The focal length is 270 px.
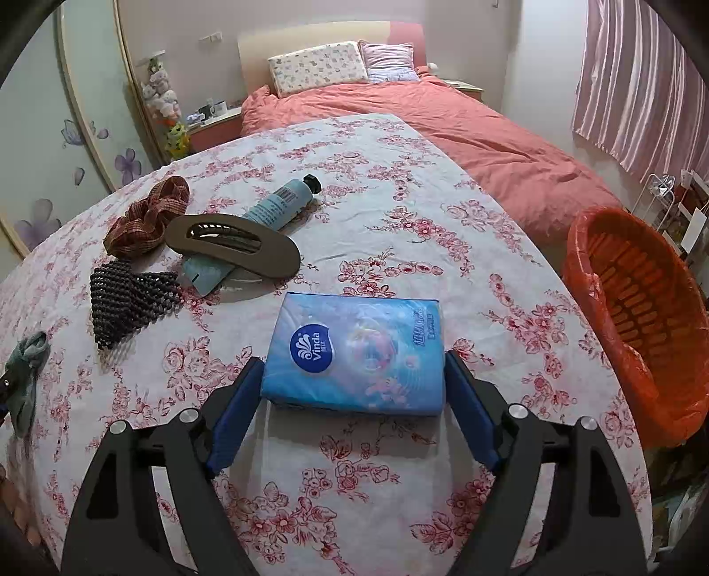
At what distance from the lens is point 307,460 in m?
0.097

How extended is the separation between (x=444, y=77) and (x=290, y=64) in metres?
1.433

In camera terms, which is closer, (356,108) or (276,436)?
(276,436)

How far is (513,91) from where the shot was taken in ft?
6.354

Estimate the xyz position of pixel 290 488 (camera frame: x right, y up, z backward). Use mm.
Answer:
(-27, -84, -89)

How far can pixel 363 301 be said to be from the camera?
0.119 meters

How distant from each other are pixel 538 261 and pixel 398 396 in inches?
5.41

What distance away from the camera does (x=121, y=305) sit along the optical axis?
0.131m

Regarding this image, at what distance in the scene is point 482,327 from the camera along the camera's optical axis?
130 millimetres

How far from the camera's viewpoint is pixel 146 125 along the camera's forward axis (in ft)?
4.448

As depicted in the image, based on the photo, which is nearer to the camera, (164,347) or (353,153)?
(164,347)

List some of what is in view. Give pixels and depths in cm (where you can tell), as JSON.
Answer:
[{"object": "brown scrunchie", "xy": [146, 217], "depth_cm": 17.0}, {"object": "blue tissue pack", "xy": [359, 352], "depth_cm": 10.5}, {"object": "flowered cloth", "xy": [399, 231], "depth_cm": 17.7}, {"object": "orange basket", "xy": [638, 319]}, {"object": "blue tube", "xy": [270, 210], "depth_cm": 17.2}, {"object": "brown hair clip", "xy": [234, 246], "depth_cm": 15.2}]

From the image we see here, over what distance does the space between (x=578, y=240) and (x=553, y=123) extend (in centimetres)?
272.6

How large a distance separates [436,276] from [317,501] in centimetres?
13.0

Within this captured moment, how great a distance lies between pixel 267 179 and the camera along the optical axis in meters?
0.234

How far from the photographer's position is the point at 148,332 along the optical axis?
0.448 ft

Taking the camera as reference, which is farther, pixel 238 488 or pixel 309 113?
pixel 309 113

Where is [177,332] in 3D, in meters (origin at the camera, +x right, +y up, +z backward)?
(-0.106, -0.027, -0.137)
